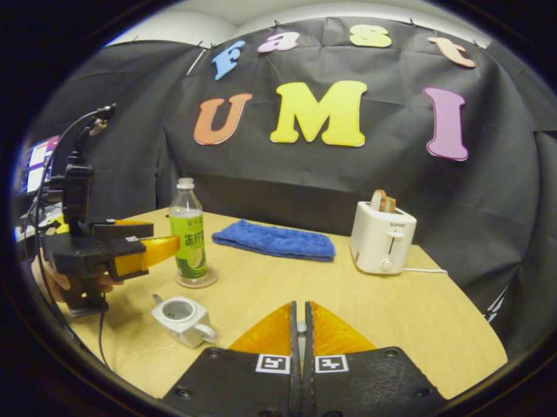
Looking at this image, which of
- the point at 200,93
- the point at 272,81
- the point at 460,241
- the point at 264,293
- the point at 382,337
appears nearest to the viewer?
the point at 382,337

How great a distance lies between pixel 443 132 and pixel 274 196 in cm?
70.6

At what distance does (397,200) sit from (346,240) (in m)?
0.24

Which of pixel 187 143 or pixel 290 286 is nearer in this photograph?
pixel 290 286

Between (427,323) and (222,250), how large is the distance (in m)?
0.54

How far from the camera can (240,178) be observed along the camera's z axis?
0.87 m

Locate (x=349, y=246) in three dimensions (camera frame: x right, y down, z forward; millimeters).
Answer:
(232, 138, 619)

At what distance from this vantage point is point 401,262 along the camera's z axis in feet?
1.34

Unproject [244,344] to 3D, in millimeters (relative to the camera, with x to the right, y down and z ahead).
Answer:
(-19, 74, 76)

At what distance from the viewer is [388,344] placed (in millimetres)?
190

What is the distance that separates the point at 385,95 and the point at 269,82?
0.50 metres

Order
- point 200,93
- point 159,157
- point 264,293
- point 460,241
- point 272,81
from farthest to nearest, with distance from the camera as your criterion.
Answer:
1. point 159,157
2. point 200,93
3. point 272,81
4. point 460,241
5. point 264,293

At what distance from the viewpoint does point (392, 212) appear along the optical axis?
18.62 inches

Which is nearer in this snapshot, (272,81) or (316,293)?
(316,293)

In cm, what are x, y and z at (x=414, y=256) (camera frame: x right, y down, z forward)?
(43.8, 16.3, 52.0)

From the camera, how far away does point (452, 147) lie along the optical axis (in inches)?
17.88

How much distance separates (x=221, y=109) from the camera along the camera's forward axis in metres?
0.87

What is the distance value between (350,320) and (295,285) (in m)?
0.15

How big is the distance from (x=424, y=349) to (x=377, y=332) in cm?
9.2

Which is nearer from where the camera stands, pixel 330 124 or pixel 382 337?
pixel 382 337

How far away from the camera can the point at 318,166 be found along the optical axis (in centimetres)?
71.1

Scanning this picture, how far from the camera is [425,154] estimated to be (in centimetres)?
51.9

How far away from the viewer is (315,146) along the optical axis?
702 millimetres
